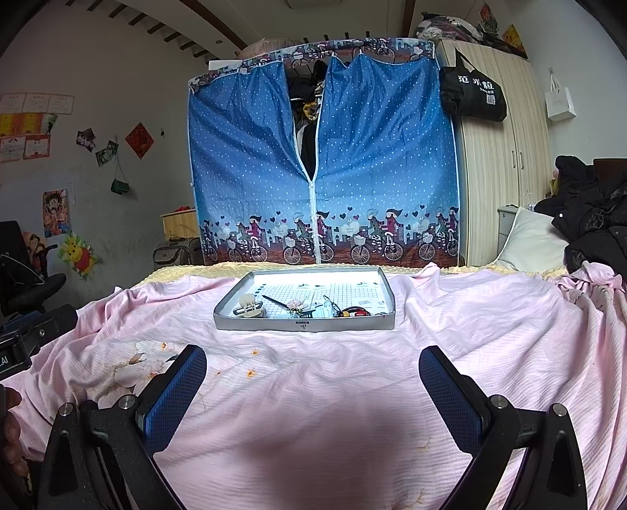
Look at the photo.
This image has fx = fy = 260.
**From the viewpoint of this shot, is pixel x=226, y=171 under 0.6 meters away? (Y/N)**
N

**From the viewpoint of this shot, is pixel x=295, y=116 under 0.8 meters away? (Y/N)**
N

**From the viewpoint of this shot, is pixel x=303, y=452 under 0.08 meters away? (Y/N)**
N

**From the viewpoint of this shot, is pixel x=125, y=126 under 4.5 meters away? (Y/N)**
Y

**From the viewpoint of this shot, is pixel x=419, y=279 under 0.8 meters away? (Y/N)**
Y

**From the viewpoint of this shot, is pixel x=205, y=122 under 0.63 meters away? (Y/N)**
N

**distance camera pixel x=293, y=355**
around 0.36 meters

